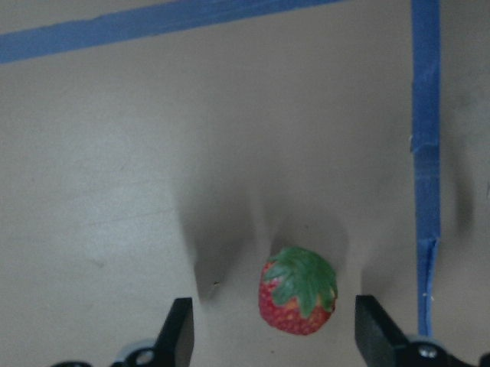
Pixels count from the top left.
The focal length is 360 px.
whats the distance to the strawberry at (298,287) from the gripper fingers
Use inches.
1.5 inches

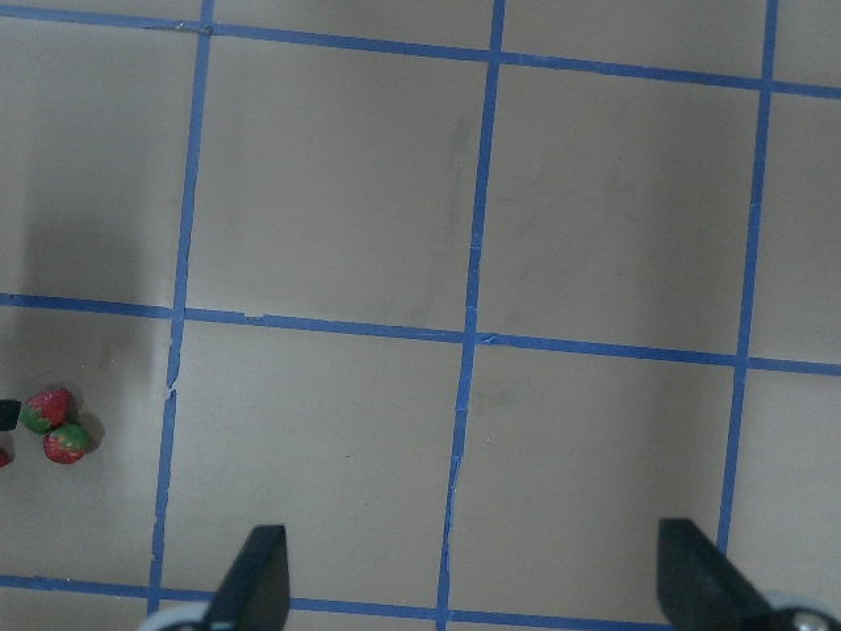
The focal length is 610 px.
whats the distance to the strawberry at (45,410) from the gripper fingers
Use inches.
17.5 inches

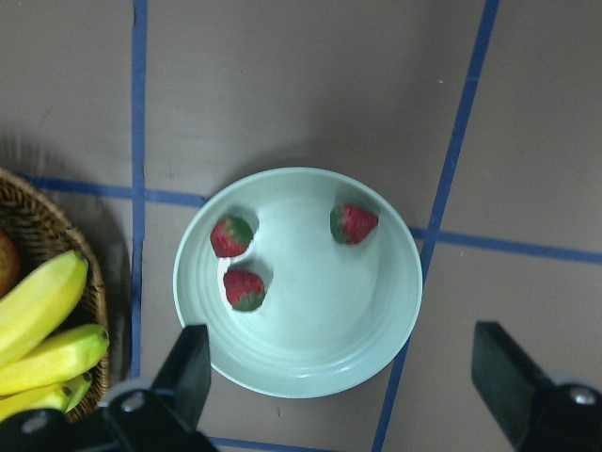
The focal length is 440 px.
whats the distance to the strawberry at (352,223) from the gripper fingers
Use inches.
6.9 inches

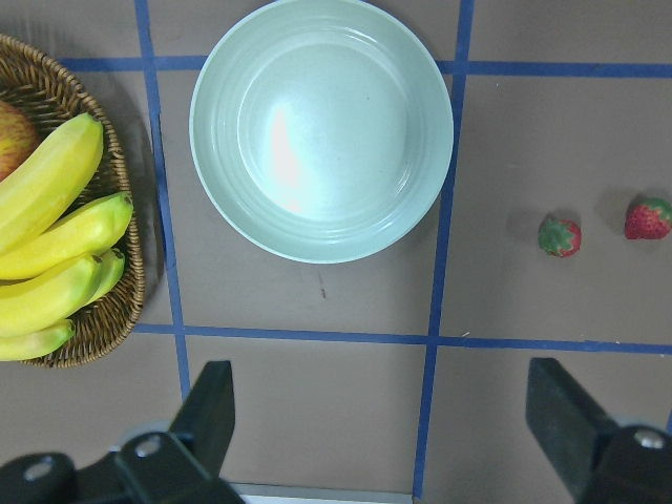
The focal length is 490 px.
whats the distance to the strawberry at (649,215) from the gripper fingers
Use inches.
12.5 inches

